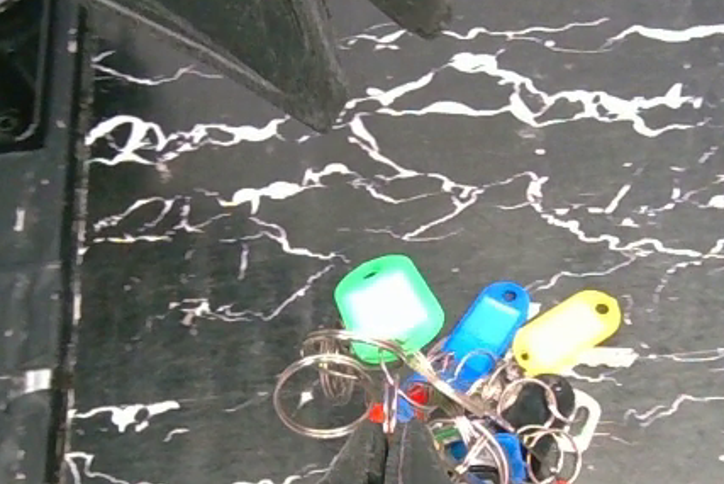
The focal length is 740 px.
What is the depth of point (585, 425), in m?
0.29
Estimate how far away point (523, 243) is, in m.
0.32
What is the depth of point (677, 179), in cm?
32.5
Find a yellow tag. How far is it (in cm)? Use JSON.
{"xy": [579, 323], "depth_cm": 29.6}
